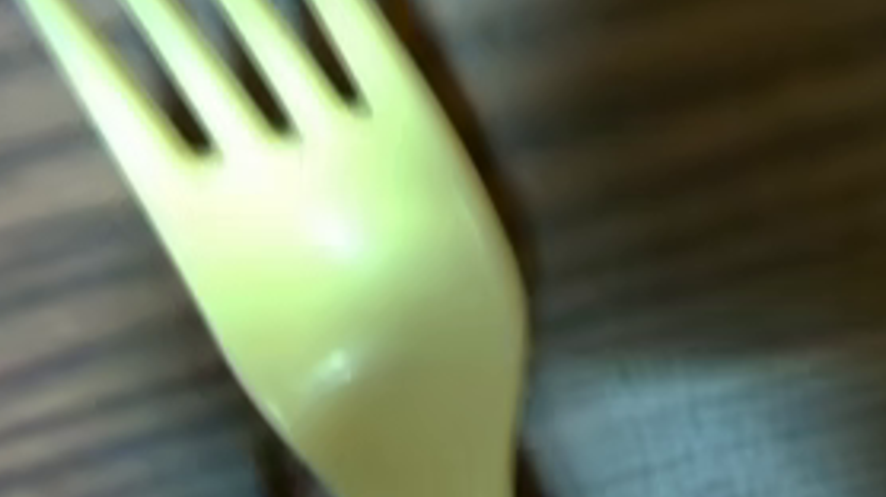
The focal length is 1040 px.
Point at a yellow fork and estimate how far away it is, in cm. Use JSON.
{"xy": [326, 224], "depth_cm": 8.1}
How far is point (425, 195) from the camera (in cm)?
8.2
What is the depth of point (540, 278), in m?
0.09
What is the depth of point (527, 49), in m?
0.08
